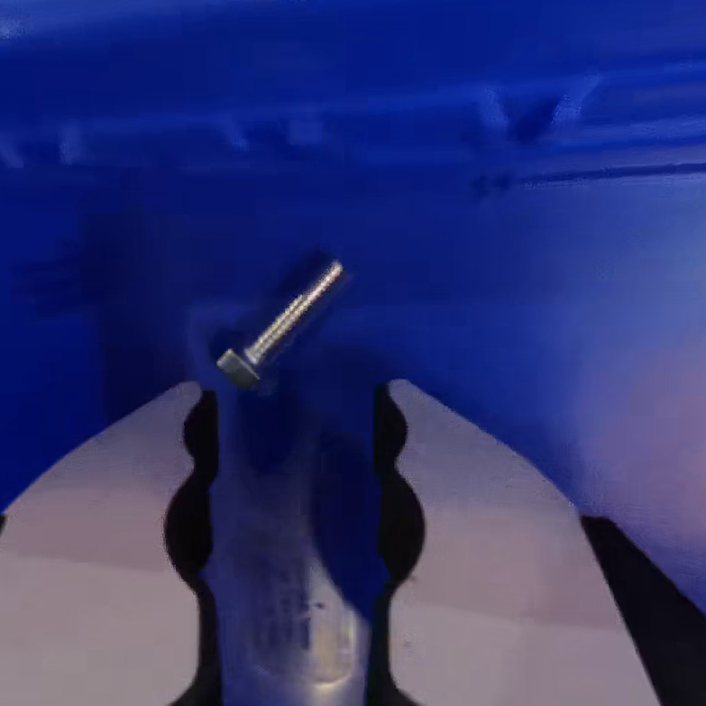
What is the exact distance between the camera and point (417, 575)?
0.08m

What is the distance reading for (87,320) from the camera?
153 mm

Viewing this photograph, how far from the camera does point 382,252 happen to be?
145 millimetres

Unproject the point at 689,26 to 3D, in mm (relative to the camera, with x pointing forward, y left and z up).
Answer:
(52, -21, 20)

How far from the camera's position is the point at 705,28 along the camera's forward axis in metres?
0.05

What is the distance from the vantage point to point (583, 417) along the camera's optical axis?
5.76 inches

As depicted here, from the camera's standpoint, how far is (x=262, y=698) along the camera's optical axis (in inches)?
6.80

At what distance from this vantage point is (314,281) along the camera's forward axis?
0.14m

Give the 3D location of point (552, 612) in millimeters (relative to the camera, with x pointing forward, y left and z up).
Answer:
(78, -21, -29)

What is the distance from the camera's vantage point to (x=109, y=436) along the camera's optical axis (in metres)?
0.10

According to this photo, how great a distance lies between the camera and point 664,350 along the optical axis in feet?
0.46
